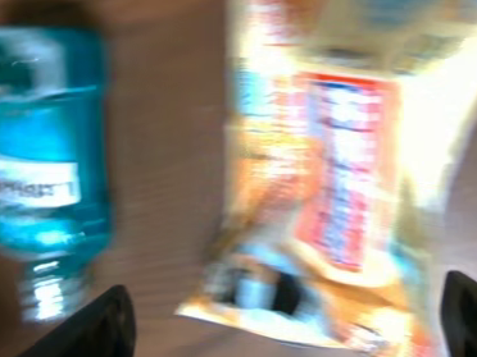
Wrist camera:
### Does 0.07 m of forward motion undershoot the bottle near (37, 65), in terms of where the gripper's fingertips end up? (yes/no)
Yes

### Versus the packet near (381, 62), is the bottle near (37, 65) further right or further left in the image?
Left

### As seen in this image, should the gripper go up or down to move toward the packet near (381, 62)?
Up

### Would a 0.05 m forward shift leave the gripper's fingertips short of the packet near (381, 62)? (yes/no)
Yes

